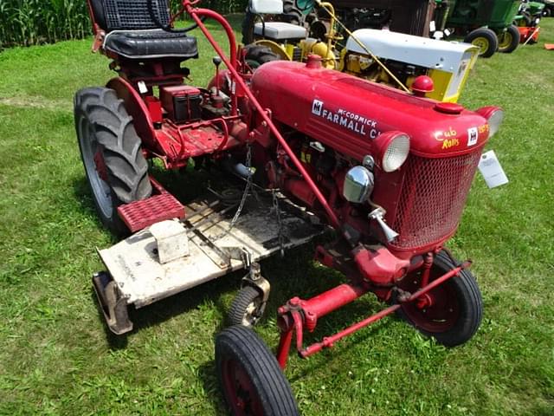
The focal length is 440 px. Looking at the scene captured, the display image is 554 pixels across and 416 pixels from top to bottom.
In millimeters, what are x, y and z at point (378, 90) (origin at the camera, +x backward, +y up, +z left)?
(-2389, 641, -556)

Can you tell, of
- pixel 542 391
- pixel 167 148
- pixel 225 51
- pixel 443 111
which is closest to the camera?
pixel 443 111

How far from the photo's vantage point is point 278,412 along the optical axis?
70.9 inches

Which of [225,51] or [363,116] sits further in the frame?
[225,51]

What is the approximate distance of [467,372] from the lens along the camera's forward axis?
250 cm

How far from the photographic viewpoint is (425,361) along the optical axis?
2.54 meters

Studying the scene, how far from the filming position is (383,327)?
9.09 feet

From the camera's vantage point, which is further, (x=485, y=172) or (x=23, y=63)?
(x=23, y=63)

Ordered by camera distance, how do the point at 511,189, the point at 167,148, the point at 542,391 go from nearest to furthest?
the point at 542,391
the point at 167,148
the point at 511,189

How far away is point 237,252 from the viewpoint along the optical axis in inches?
104

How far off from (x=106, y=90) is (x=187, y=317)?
1.71 m

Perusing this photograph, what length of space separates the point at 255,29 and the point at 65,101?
3088 mm

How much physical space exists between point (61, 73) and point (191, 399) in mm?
7561

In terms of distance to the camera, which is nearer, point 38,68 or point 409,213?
point 409,213

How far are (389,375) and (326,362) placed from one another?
357 mm

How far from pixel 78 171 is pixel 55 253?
1397mm

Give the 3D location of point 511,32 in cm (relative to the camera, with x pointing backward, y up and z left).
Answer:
(-1257, 504, -673)

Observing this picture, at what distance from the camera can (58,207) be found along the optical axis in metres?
3.77

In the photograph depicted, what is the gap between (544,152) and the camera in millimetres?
5516

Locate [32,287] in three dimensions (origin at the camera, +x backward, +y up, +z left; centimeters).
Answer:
(-293, -53, 164)

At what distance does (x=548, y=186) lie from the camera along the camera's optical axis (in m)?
4.66

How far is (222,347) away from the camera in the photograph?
205 cm

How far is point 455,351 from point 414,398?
0.47 meters
